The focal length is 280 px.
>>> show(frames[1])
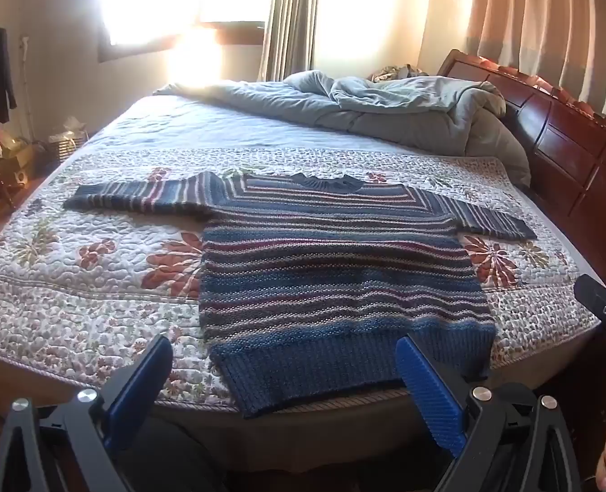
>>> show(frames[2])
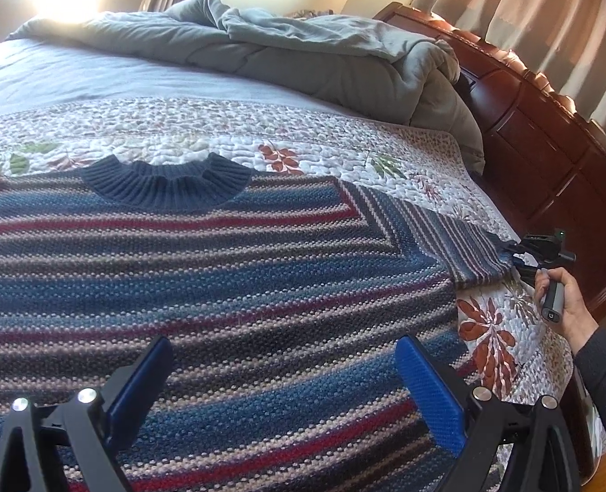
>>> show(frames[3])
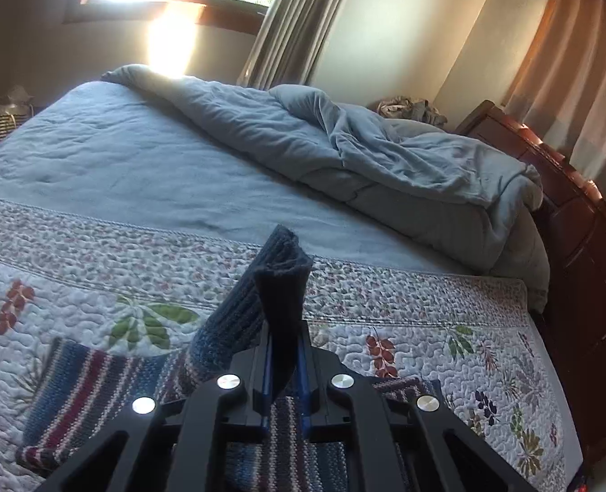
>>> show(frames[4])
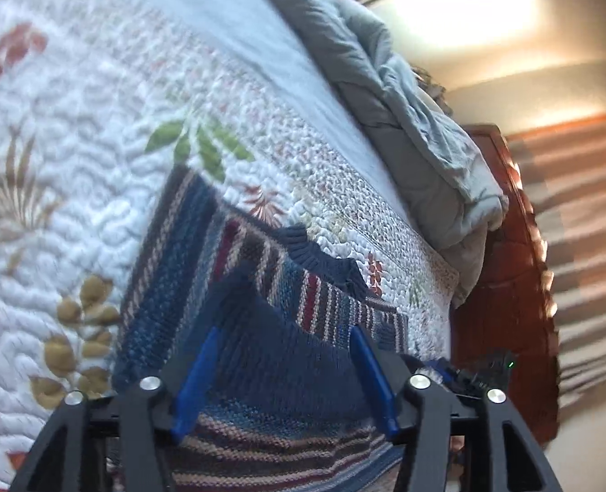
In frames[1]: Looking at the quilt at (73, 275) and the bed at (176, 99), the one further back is the bed.
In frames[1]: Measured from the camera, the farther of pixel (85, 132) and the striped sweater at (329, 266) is pixel (85, 132).
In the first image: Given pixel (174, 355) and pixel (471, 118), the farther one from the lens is pixel (471, 118).
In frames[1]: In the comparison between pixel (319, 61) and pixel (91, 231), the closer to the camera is pixel (91, 231).
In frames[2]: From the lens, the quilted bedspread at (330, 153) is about 45 centimeters away.
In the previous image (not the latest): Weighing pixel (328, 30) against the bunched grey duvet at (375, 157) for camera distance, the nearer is the bunched grey duvet at (375, 157).
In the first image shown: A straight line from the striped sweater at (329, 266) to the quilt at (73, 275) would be 44 centimeters long.
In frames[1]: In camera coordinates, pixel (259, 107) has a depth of 118 centimeters.
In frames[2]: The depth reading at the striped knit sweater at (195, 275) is 19 centimeters.
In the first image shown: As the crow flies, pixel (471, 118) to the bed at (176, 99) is 151 centimeters.
